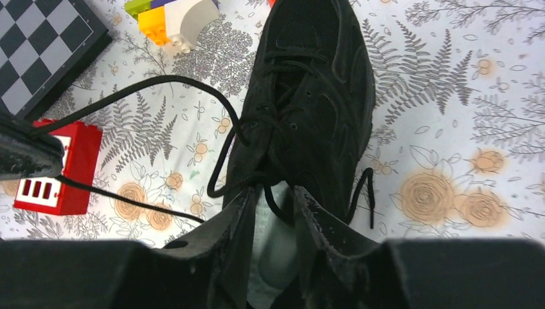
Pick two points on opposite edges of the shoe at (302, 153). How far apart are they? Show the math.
Actual span ≈ 8.4 cm
Opposite edges: (241, 132), (355, 172)
Apparent span = √((355 - 241)² + (172 - 132)²) = 121 px
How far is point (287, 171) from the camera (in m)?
0.158
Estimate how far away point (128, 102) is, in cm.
31.9
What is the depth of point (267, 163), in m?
0.156
